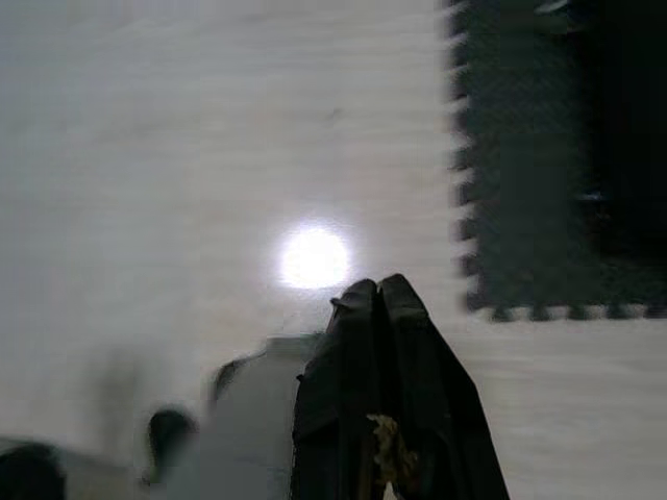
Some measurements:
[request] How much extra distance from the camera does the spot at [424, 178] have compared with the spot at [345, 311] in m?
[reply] 0.56
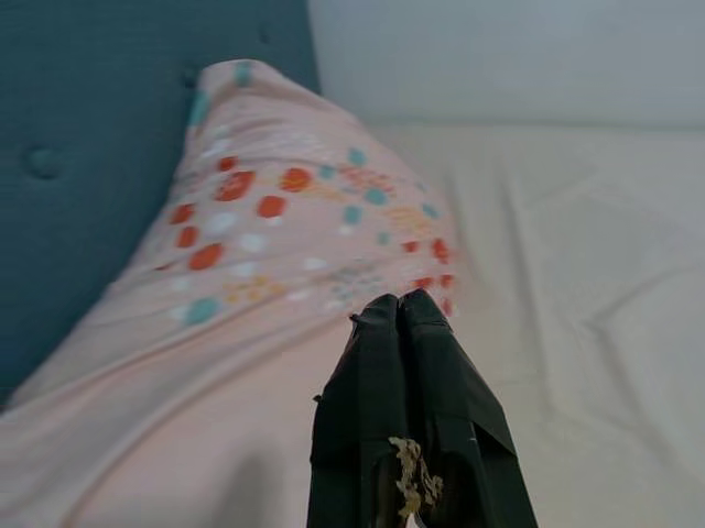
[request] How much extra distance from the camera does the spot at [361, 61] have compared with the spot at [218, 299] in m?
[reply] 0.54
